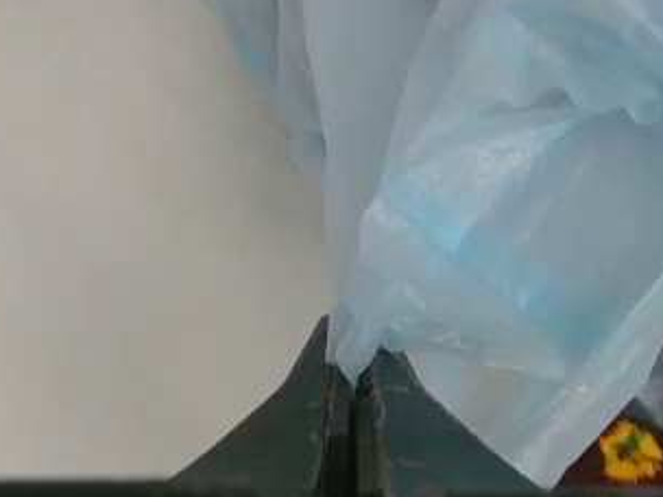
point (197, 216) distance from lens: 368 millimetres
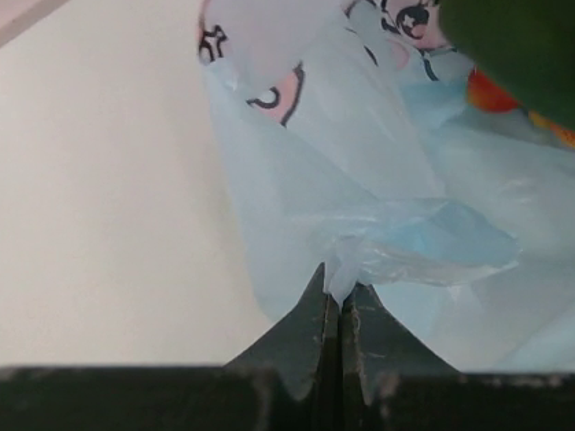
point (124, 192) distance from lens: 412 millimetres
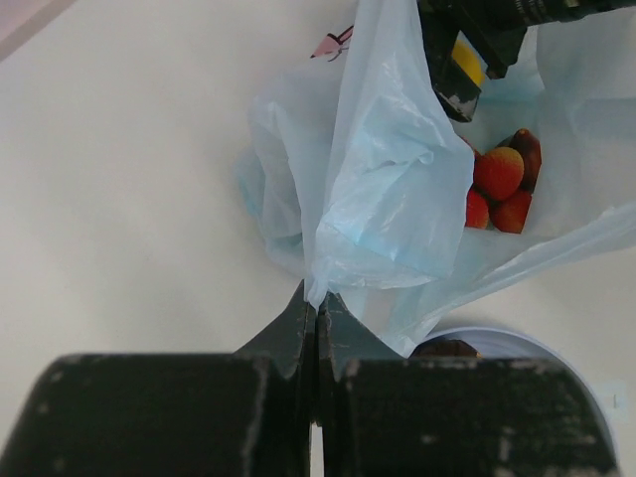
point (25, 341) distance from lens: 348 millimetres
